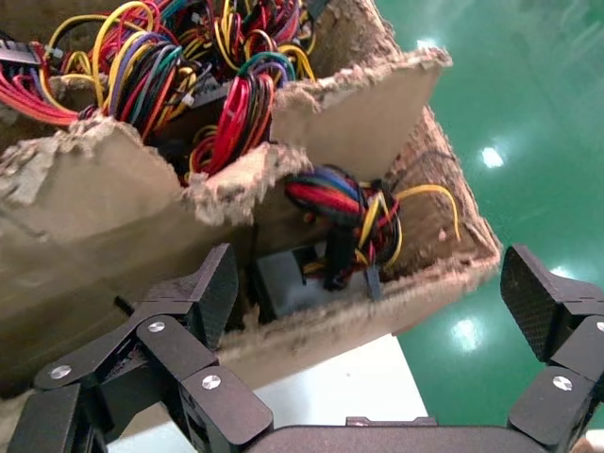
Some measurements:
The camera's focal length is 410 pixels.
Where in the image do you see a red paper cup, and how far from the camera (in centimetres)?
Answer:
Not found
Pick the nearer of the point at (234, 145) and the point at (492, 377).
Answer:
point at (234, 145)
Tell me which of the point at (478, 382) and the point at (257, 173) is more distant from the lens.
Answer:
point at (478, 382)
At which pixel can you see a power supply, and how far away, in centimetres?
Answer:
(286, 283), 30.4 centimeters
